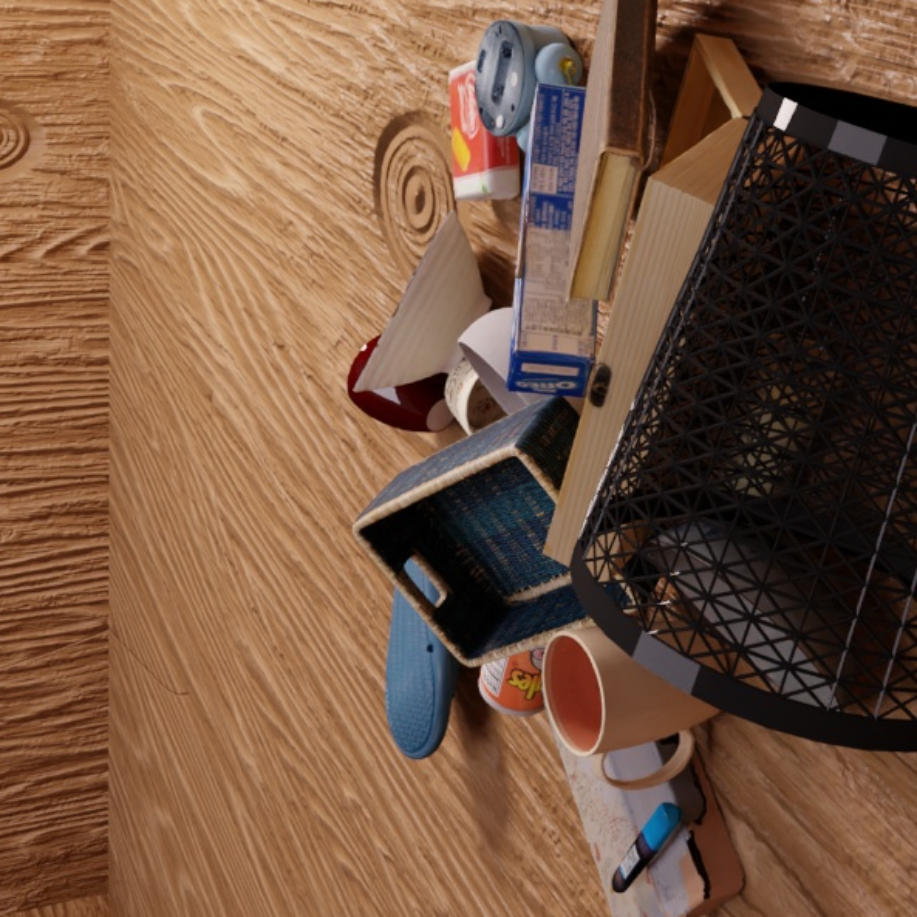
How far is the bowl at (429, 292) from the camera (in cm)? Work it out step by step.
Edges: (454, 212), (360, 390)
Real span: about 17.4 cm
Span in pixels = sqrt((454 - 360)^2 + (390 - 212)^2) = 201 px
Focal length: about 1420 px
Depth = focal length * real span / span in pixels = 1420 * 17.4 / 201 = 122.9 cm
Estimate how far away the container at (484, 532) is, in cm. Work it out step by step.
Edges: (354, 530), (579, 417)
Real span: about 17.7 cm
Span in pixels = sqrt((579 - 354)^2 + (530 - 417)^2) = 252 px
Depth = focal length * real span / span in pixels = 1420 * 17.7 / 252 = 99.7 cm
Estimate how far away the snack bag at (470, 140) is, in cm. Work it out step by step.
Edges: (471, 62), (475, 200)
Real span: about 11.6 cm
Span in pixels = sqrt((475 - 471)^2 + (200 - 62)^2) = 138 px
Depth = focal length * real span / span in pixels = 1420 * 11.6 / 138 = 119.4 cm
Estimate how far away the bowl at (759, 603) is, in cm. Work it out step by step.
Edges: (663, 529), (838, 708)
Real span: about 14.4 cm
Span in pixels = sqrt((838 - 663)^2 + (708 - 529)^2) = 250 px
Depth = focal length * real span / span in pixels = 1420 * 14.4 / 250 = 81.8 cm
